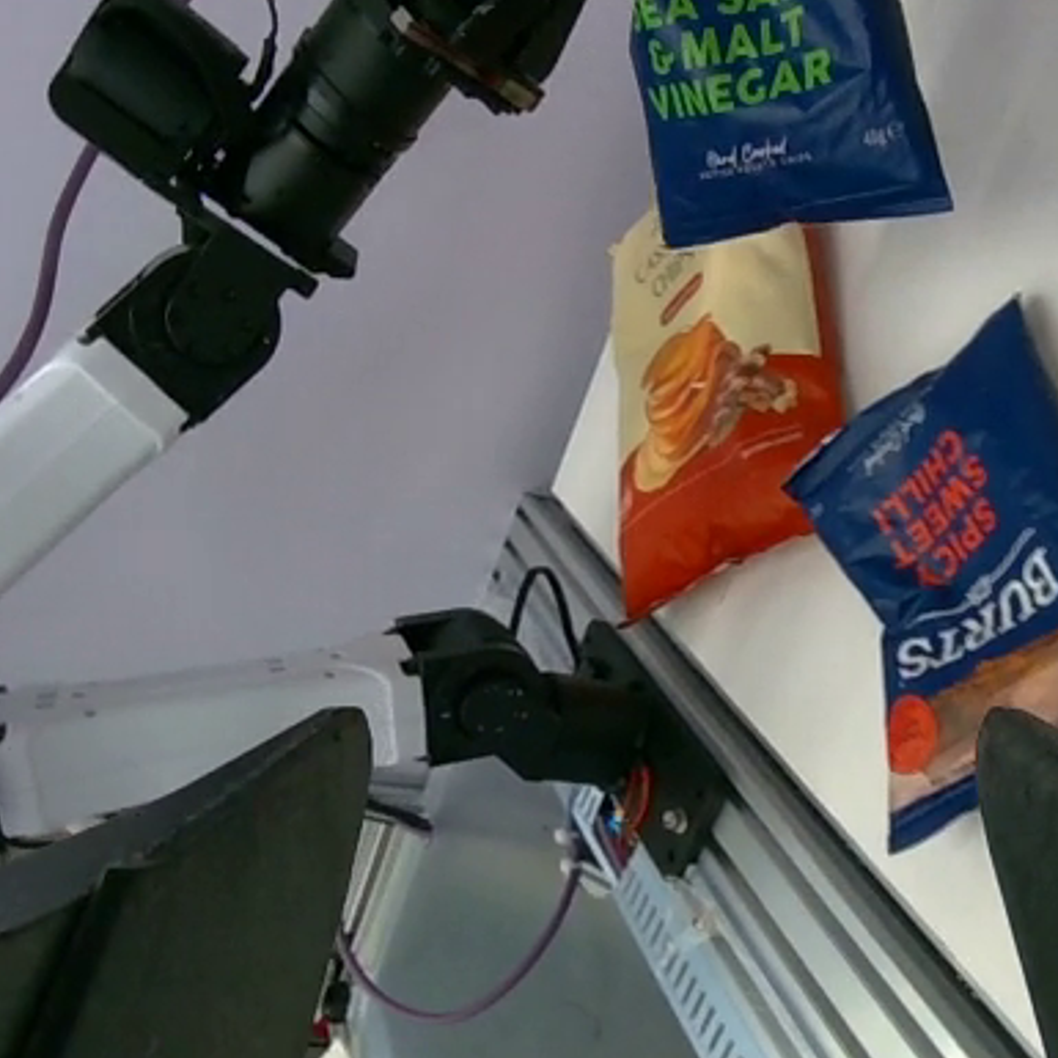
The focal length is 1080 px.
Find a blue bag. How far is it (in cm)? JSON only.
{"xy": [770, 37], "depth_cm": 38.0}
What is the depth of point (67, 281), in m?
0.702
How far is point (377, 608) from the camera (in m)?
0.887
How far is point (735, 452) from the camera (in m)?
0.550
